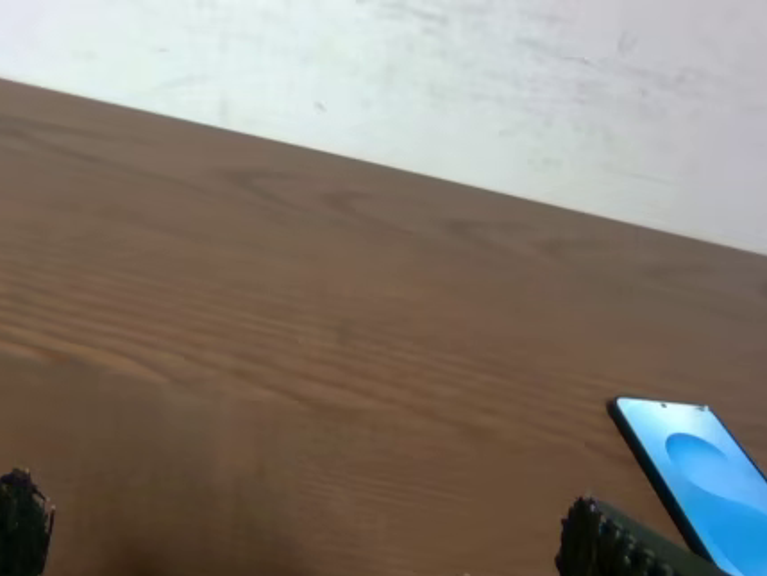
In this wrist-cam shot, is the phone on the left or the right side of the fingers?
A. right B. left
A. right
The phone: still ahead of the fingertips after they advance 8 cm in the direction they face?
A. No B. Yes
B. Yes
What up/down adjustment of the end effector, in its own frame, centers it on the phone?
A. up 15.7 cm B. down 15.7 cm
B. down 15.7 cm
